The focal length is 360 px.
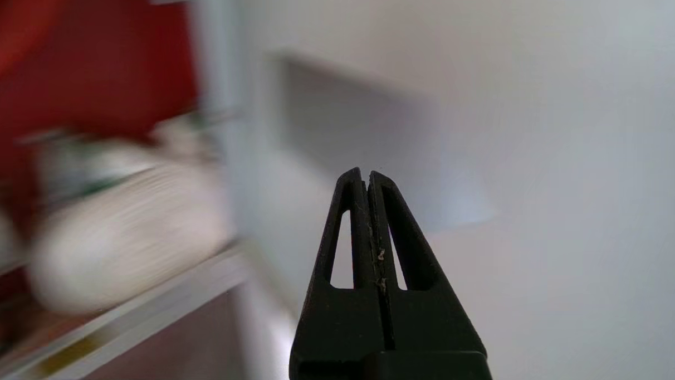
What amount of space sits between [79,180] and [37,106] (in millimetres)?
129

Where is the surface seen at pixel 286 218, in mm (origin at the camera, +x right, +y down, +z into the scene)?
(-76, 43, 542)

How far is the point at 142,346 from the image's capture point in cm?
59.4

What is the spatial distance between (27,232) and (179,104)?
0.299 metres

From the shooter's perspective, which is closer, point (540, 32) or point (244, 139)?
point (540, 32)

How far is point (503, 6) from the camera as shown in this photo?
23.4 centimetres

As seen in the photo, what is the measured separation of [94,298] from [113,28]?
1.324ft

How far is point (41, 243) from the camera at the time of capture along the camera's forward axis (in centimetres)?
47.9

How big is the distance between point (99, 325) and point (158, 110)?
1.163ft

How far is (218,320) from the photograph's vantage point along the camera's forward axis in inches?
27.95

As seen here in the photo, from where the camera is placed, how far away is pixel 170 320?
2.018 feet

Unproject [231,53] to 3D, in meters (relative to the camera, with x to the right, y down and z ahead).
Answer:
(-0.138, -0.179, 0.472)

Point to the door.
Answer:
(534,129)

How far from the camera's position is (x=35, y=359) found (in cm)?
47.5

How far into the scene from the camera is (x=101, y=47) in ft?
1.733

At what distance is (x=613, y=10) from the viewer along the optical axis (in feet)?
0.644

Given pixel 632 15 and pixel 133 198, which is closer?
pixel 632 15

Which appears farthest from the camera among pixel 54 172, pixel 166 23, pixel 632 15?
pixel 166 23
